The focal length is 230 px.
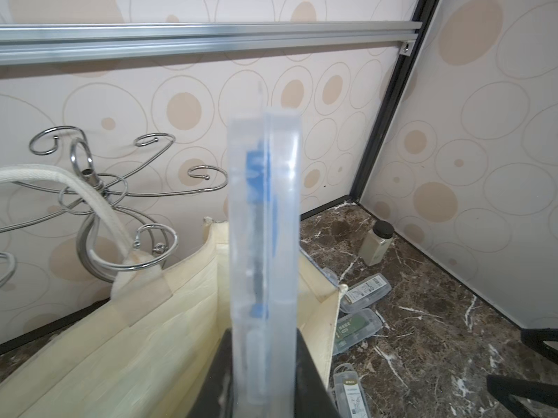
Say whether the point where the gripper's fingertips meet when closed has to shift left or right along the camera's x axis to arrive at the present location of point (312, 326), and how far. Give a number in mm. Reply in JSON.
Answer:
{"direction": "right", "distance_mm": 34}

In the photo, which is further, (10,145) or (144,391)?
(10,145)

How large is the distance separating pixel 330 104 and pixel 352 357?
49.6cm

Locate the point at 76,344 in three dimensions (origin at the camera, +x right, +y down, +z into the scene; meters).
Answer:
(-0.132, 0.083, 0.142)

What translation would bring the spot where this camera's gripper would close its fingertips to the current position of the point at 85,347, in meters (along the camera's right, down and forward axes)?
(-0.122, 0.037, 0.052)

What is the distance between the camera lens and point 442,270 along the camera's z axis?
2.002 ft

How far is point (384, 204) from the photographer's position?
2.563 ft

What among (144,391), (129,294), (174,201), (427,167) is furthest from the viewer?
(427,167)

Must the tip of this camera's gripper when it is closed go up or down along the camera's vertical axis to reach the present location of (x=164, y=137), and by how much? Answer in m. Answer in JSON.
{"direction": "up", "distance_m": 0.163}

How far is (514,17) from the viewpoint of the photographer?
0.450 meters

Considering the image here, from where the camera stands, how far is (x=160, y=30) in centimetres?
27.4

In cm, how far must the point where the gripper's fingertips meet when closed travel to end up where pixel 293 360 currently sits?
3.3

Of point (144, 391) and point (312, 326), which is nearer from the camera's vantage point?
point (312, 326)

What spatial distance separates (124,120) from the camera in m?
0.328

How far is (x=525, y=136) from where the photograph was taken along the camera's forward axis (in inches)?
19.15

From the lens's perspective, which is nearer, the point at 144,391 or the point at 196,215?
the point at 144,391

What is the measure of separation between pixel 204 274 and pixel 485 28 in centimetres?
65.8

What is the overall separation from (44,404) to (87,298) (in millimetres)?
401

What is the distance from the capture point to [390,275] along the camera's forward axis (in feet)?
1.907

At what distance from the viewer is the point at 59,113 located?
281 mm

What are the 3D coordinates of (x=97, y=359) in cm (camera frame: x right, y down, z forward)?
(-13.1, 10.2, 15.9)

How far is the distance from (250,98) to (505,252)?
25.20 inches

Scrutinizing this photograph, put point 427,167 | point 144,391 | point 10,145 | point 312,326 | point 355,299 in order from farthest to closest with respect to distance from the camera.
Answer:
1. point 427,167
2. point 355,299
3. point 10,145
4. point 144,391
5. point 312,326

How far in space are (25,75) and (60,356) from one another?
300mm

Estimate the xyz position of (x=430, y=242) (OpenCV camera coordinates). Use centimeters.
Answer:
(42.3, 8.7, 69.7)

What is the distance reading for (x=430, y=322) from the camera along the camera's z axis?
0.508m

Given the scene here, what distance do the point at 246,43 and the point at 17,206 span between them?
39.8 centimetres
